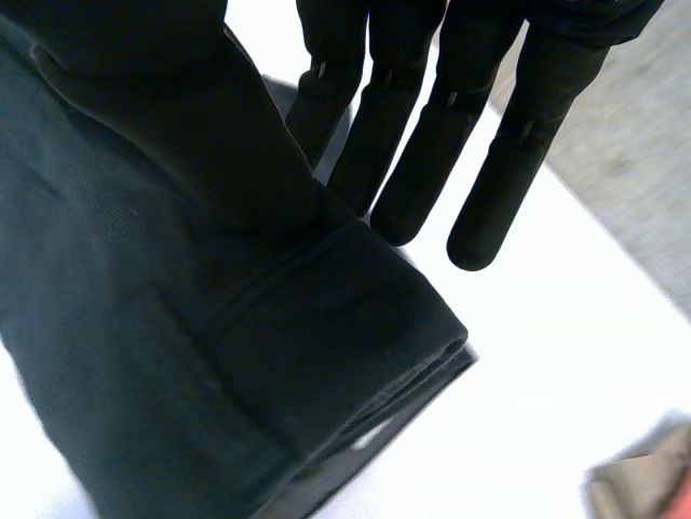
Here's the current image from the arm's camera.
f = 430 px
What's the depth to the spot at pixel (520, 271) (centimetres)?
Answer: 44.0 cm.
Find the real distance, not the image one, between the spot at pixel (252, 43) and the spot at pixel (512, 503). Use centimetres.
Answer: 48.3 cm.
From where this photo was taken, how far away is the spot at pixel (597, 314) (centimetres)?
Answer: 46.3 cm.
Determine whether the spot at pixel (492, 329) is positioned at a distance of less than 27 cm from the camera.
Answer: No.
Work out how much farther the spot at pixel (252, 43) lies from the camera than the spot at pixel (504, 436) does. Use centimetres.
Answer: 15.5 cm.
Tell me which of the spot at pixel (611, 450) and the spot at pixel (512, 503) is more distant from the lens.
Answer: The spot at pixel (611, 450).
